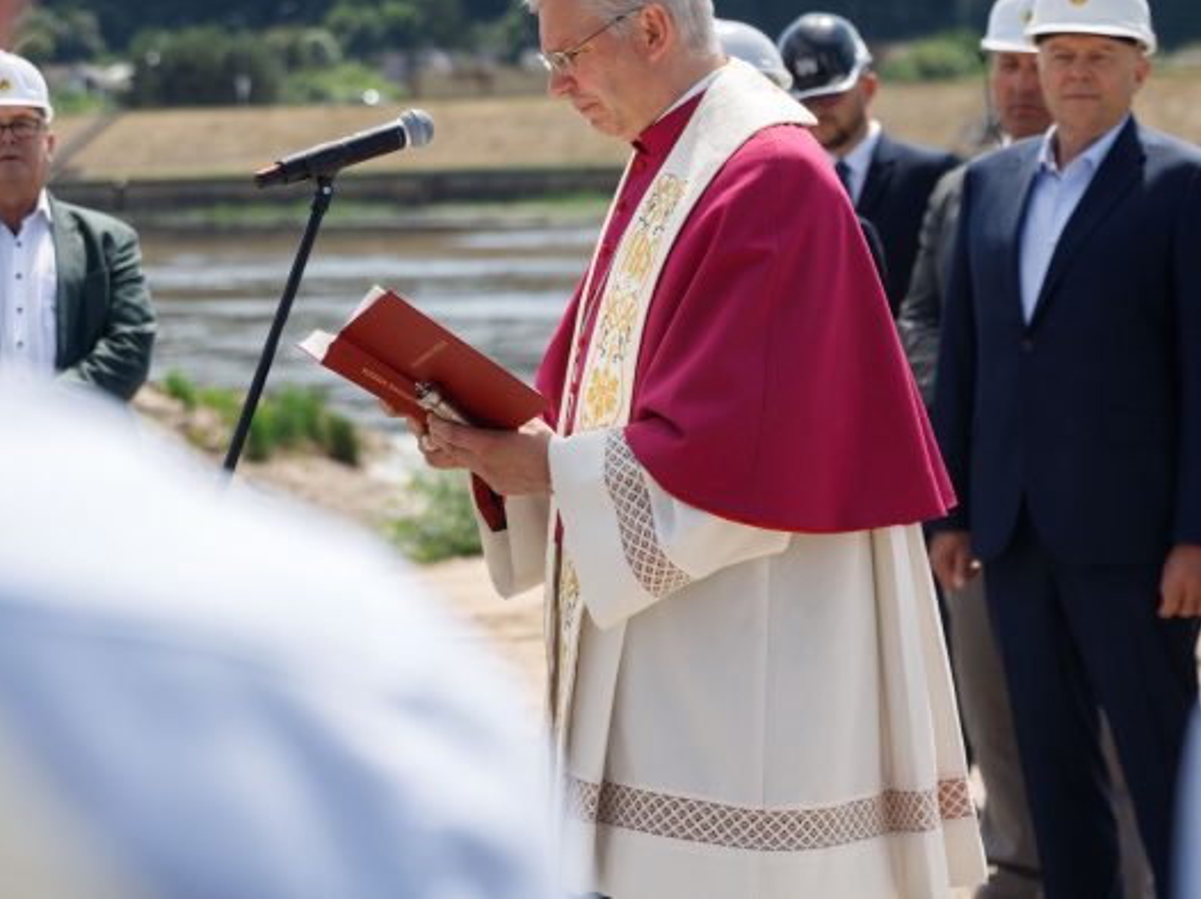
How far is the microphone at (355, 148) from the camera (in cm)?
496.5
